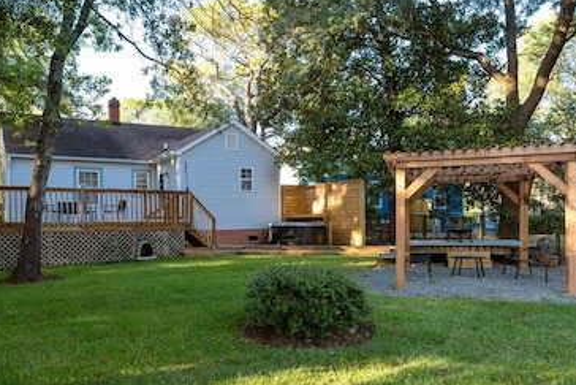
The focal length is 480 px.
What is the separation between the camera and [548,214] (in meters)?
20.0

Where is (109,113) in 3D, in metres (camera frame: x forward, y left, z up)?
(20.74, 8.04, 3.54)

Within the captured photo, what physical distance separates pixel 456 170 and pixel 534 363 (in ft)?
18.6

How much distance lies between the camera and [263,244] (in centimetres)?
1865

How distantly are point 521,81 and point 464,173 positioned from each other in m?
25.0

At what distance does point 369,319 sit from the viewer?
18.0 ft

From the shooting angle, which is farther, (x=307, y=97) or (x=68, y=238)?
(x=307, y=97)

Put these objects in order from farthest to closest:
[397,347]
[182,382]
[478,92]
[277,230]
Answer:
1. [277,230]
2. [478,92]
3. [397,347]
4. [182,382]

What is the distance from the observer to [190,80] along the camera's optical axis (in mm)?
8912

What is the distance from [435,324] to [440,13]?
1190cm

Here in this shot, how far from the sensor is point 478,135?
13.5 metres

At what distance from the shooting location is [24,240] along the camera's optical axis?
29.6 ft

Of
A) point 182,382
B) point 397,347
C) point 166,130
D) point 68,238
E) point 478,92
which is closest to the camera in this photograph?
point 182,382

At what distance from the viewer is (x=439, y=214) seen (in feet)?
65.7

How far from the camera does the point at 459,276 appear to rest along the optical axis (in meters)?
9.93

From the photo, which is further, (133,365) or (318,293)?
(318,293)

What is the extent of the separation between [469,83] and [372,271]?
24.4 ft

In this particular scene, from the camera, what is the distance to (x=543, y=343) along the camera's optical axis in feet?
16.3

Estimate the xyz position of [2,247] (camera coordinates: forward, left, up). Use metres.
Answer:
(11.48, 7.46, -1.44)

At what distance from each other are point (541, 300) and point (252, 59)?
1839 centimetres

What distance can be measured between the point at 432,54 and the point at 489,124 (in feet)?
11.0

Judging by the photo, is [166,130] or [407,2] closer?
[407,2]

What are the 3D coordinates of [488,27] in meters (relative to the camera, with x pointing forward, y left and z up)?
(15.48, -5.78, 4.82)
